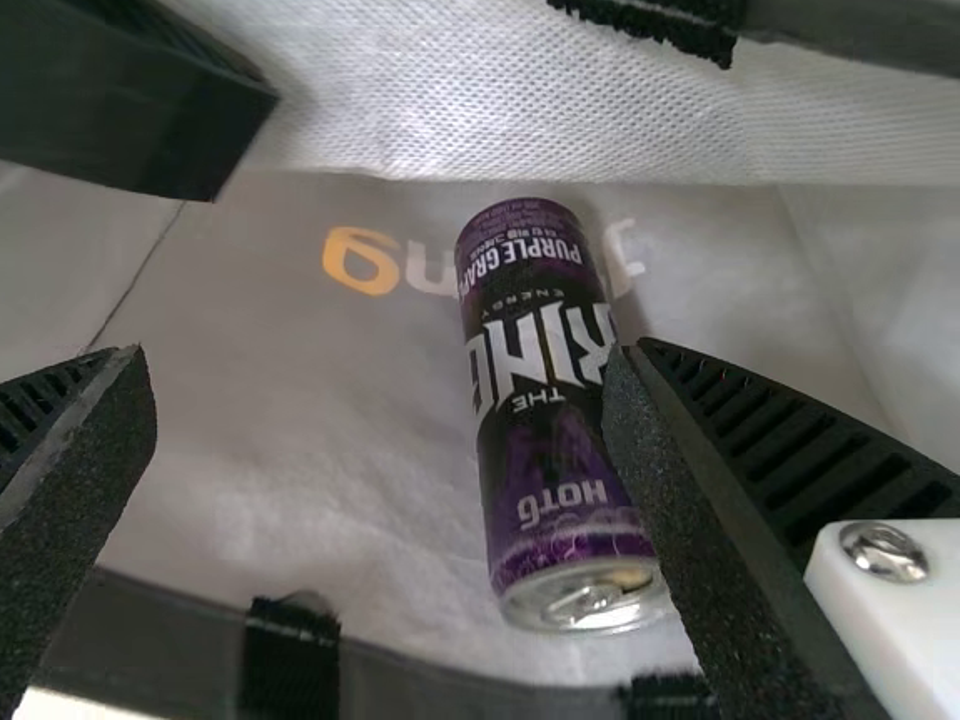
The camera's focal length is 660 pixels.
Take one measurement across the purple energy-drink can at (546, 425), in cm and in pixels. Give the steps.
Real size: about 16.5 cm
Endpoints: (501, 200), (587, 628)
Size in pixels = sqrt((587 - 501)^2 + (628 - 200)^2) = 437 px
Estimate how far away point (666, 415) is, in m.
0.091
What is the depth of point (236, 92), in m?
0.105
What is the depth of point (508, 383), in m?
0.217
